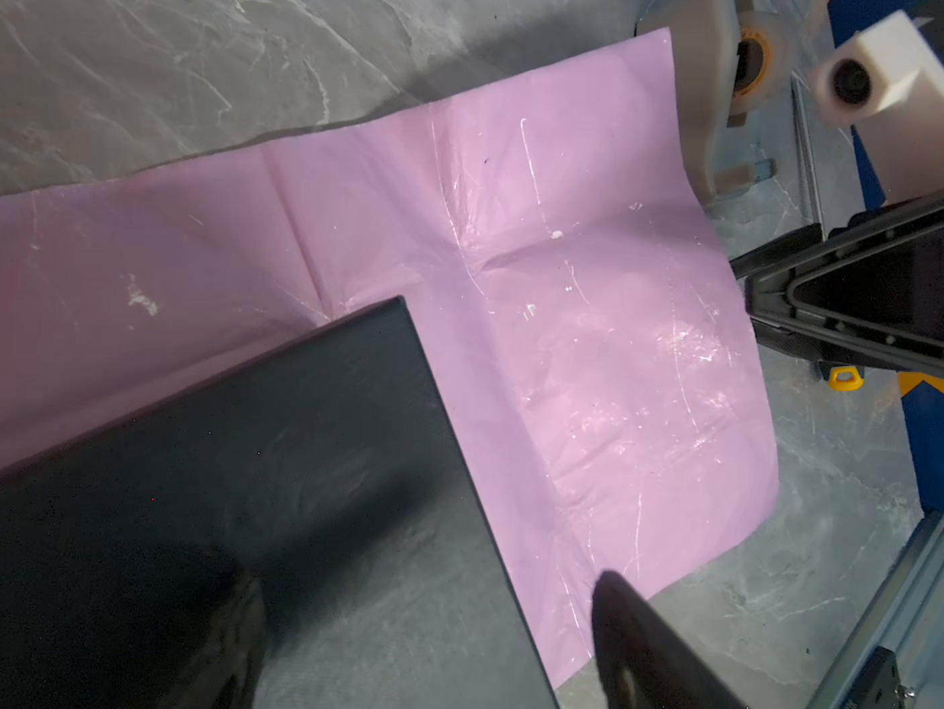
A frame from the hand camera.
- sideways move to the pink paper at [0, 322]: Left: 12.8 centimeters.
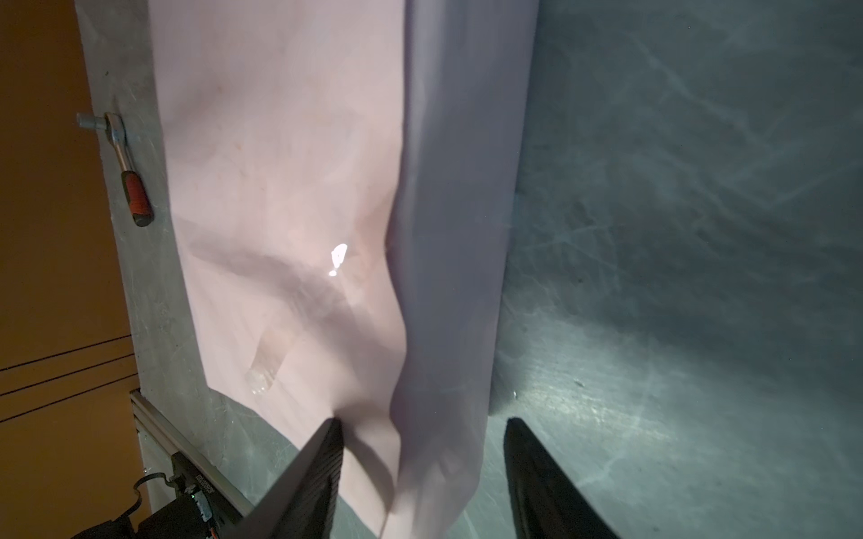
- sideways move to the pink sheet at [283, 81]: Left: 3.5 centimeters.
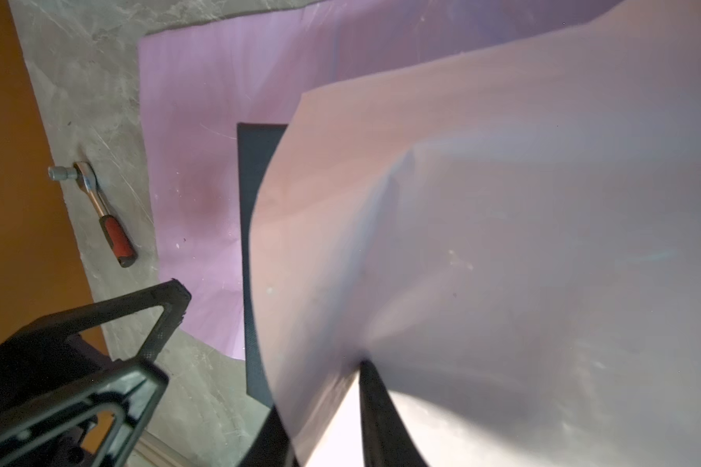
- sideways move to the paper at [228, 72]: Left: 7.8 centimeters.
